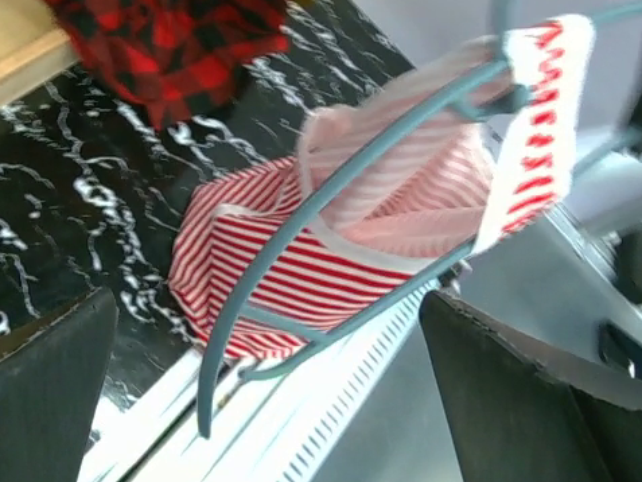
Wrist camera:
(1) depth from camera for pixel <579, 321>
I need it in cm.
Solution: 82.4
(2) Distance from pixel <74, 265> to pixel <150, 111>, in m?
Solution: 0.197
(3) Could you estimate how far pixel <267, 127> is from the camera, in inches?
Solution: 26.1
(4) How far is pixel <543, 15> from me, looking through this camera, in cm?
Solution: 75.1
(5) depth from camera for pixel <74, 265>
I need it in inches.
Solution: 18.9
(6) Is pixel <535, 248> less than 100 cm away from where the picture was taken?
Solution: yes
